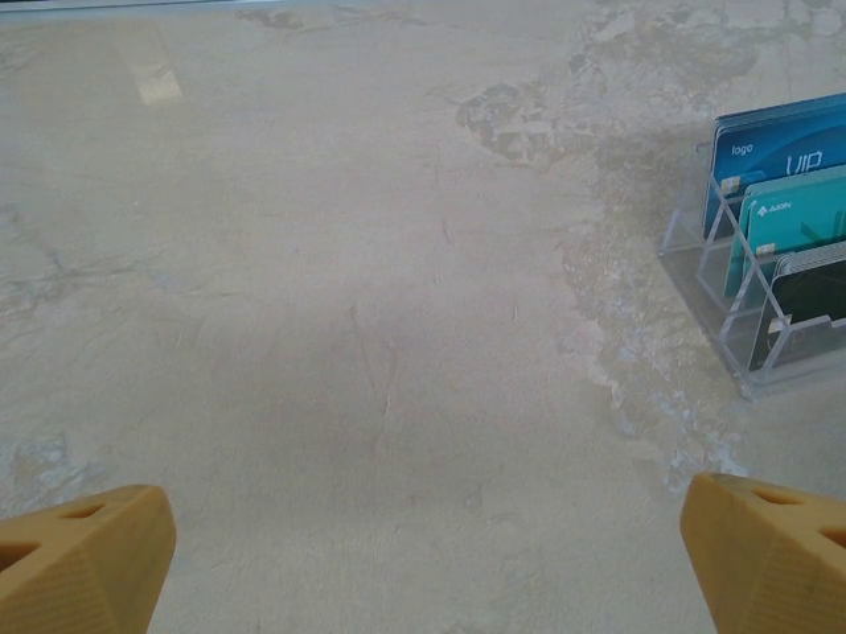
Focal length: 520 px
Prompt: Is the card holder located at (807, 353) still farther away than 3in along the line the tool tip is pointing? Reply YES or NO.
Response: YES

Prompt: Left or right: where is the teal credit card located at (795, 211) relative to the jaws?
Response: right

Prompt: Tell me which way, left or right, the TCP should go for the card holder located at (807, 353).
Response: right

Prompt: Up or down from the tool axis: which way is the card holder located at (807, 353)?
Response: down

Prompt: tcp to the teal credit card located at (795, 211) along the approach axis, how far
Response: 7.0in

